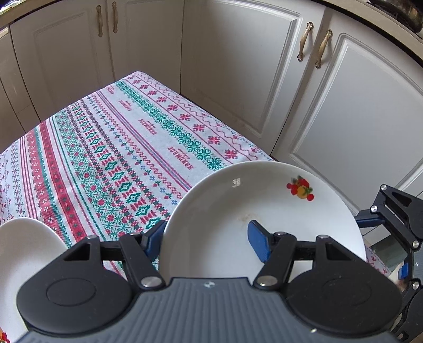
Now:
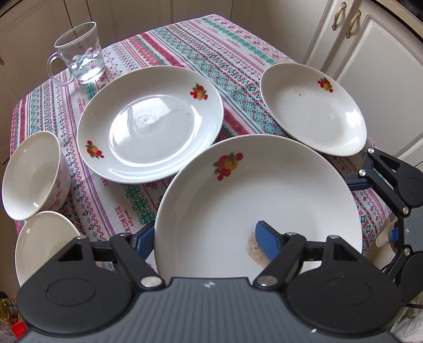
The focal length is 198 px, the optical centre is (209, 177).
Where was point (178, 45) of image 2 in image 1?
[72, 150]
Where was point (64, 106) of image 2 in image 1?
out of view
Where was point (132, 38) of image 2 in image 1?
[31, 137]
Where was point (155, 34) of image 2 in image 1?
[54, 129]
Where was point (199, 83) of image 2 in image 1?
hidden
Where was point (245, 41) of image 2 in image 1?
[167, 120]
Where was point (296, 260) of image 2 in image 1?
on the gripper
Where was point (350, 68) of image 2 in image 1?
[324, 106]
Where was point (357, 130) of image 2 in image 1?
hidden
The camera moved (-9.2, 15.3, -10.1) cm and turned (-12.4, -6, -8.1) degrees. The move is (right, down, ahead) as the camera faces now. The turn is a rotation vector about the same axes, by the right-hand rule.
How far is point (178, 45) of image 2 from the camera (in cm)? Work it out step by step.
In image 1: (72, 150)
Lens distortion: too large to triangulate
Depth by eye ≈ 32.3 cm
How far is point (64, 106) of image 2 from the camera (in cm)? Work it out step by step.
In image 1: out of view, so can't triangulate
Depth by eye ≈ 25.2 cm
